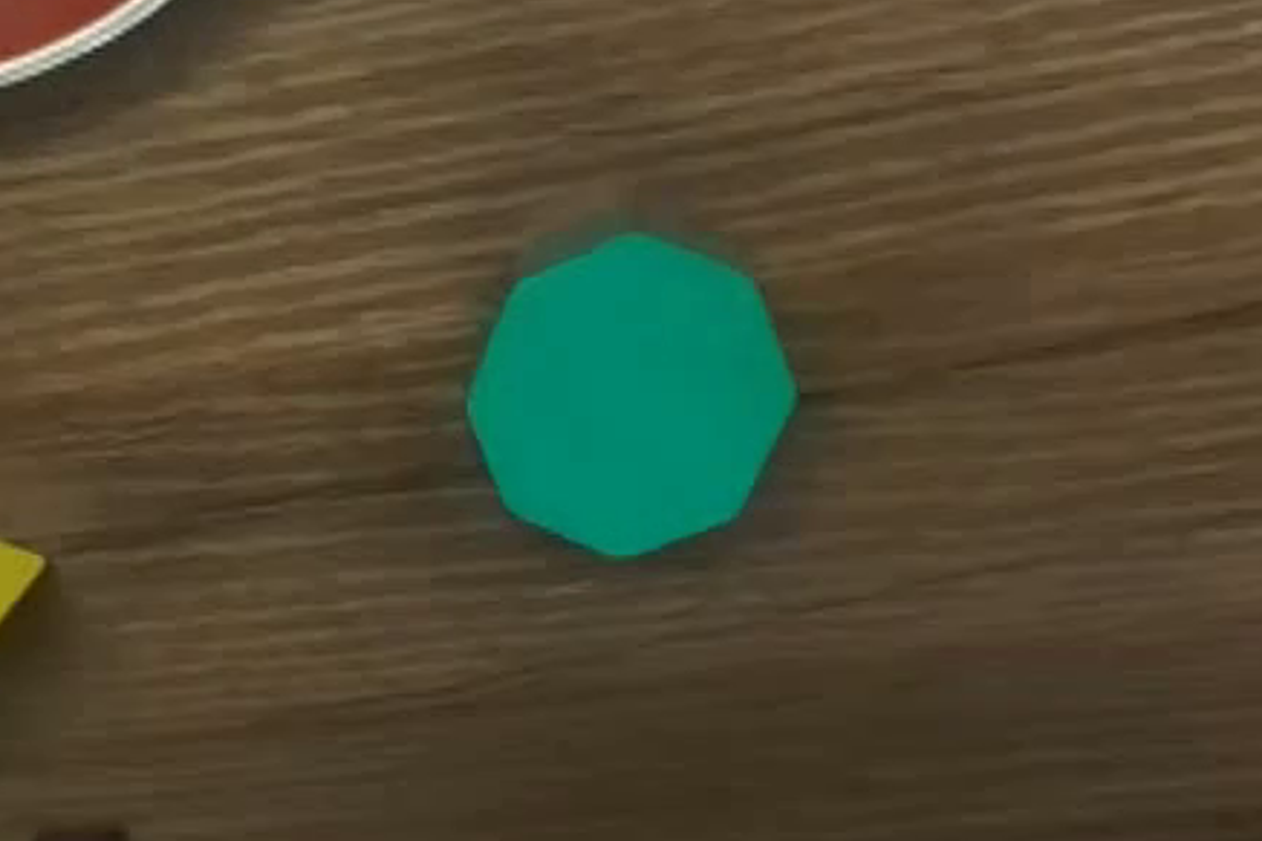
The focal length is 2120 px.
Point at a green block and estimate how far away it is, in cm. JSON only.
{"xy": [628, 400], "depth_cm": 26.5}
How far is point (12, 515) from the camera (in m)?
0.322
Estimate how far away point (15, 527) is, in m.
0.323
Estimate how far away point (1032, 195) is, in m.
0.294
